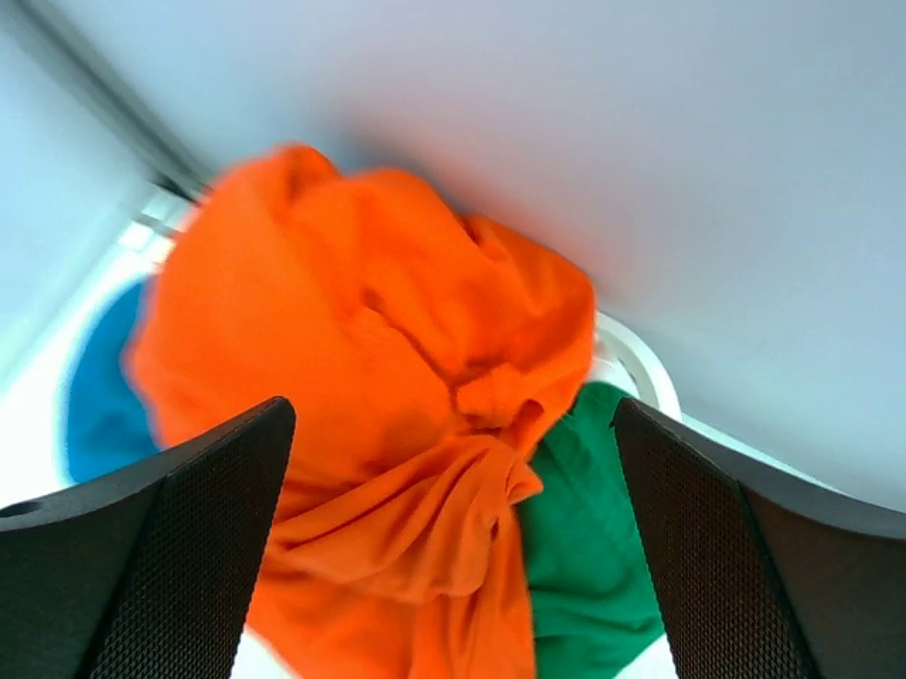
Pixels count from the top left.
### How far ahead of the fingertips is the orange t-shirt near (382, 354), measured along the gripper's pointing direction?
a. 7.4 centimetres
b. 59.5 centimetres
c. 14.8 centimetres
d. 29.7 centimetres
a

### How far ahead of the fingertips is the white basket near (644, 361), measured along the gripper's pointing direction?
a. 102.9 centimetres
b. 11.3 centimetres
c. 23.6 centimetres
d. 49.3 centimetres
b

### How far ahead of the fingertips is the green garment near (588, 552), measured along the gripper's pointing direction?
0.6 centimetres.

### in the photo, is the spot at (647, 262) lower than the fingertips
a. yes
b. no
b

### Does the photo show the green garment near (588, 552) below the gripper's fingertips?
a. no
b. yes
b

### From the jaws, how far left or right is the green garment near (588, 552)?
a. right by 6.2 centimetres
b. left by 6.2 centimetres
a

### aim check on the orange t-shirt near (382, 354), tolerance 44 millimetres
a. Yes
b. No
b

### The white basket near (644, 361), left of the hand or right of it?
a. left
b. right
b

